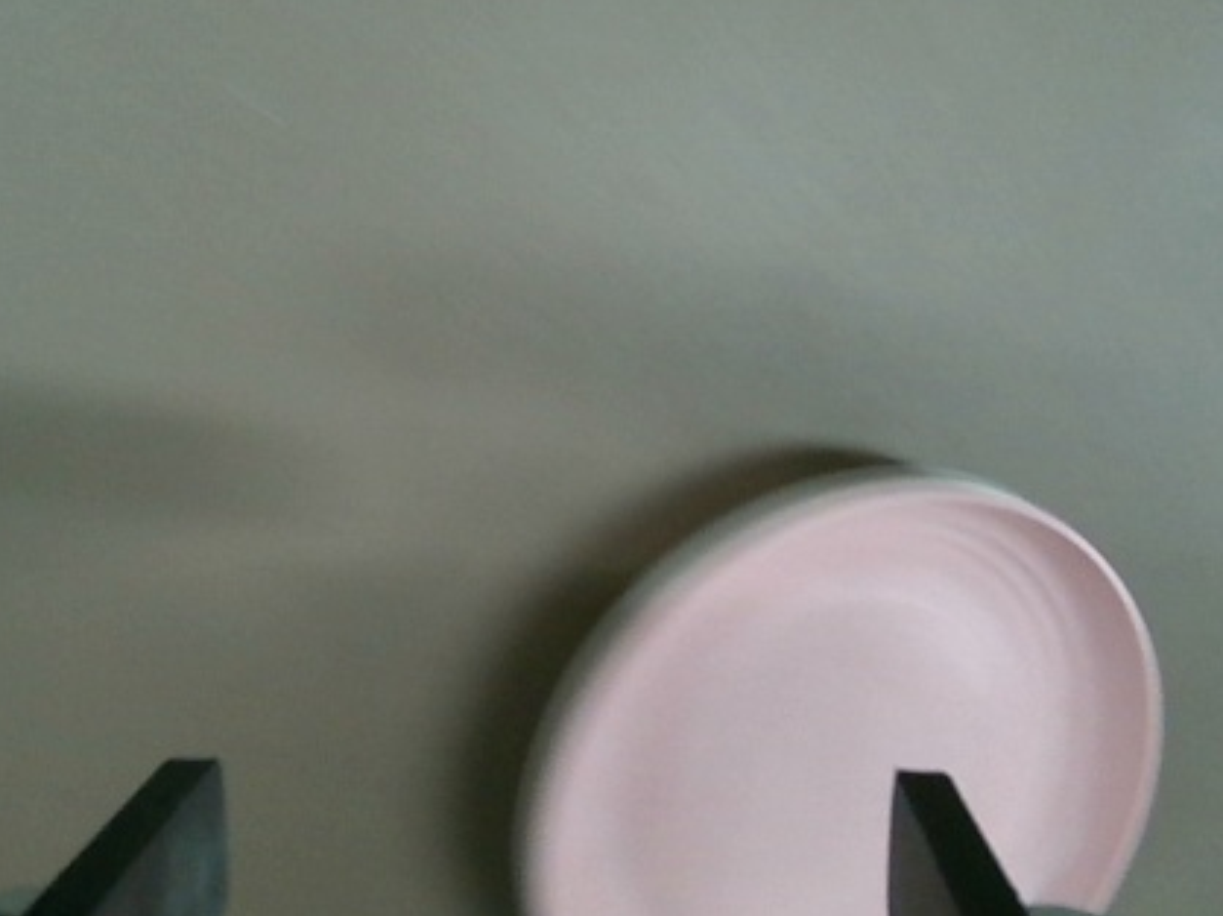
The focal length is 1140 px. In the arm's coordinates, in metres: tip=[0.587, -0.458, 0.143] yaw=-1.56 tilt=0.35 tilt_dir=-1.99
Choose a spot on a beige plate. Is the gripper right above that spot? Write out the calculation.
Beige plate: at (566, 721)
Spot straight below the gripper: (423, 538)
Gap right in the picture ≈ 0.030 m
Gap up in the picture ≈ -0.047 m
Picture right, in the arm's axes = (cos(yaw), sin(yaw)) = (cos(-1.56), sin(-1.56)) = (0.011, -1.000)
Picture up, in the arm's axes = (-sin(yaw), cos(yaw)) = (1.000, 0.011)
Move = gap right * picture right + gap up * picture up = 0.030 * (0.011, -1.000) + (-0.047) * (1.000, 0.011) = (-0.047, -0.031) m
Target = tip + move = (0.587, -0.458) + (-0.047, -0.031) = (0.540, -0.489) m
Distance to move = sqrt((-0.047)^2 + (-0.031)^2) = 0.056 m
Lined up (within 0.02 m)? 0.056 >= 0.02, so no
